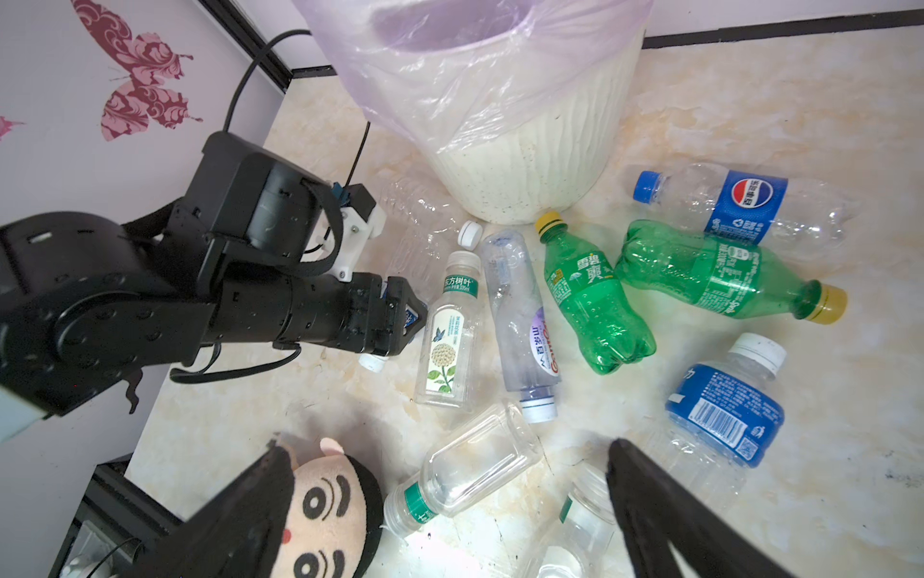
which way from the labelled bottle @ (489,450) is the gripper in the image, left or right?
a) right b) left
b
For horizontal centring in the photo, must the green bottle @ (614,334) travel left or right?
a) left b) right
a
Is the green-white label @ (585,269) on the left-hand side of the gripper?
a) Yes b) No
b
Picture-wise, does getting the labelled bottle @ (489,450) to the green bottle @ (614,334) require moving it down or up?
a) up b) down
a
